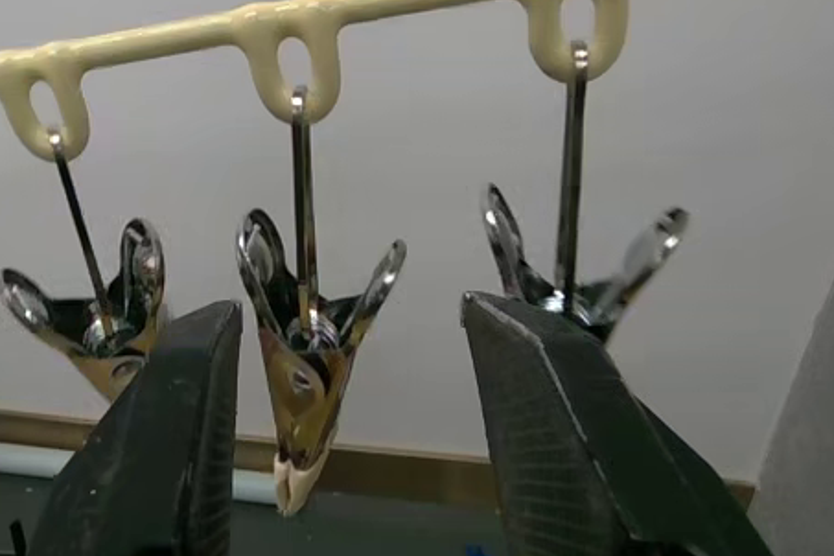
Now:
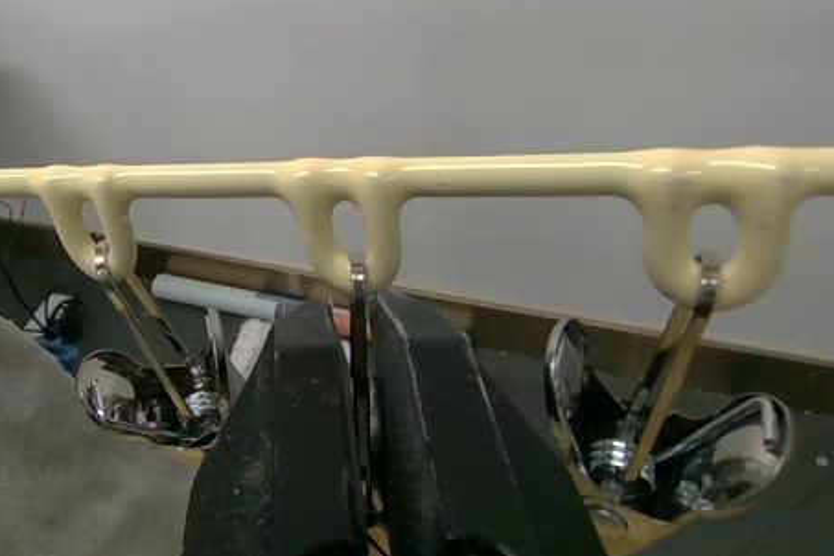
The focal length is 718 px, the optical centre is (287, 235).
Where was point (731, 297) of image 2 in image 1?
moved
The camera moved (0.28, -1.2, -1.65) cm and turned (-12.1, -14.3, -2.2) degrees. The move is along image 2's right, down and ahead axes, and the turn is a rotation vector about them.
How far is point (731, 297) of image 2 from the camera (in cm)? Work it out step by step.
In image 1: it moved, so can't triangulate
Depth ≈ 10.0 cm
